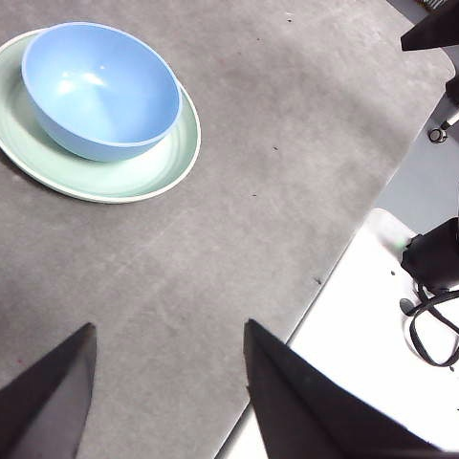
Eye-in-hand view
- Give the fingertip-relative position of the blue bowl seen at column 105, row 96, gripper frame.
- left: 6.6 centimetres, up: 4.5 centimetres, forward: 33.9 centimetres
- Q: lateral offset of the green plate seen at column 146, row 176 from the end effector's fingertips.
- left: 2.4 centimetres
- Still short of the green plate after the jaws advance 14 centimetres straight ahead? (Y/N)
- Y
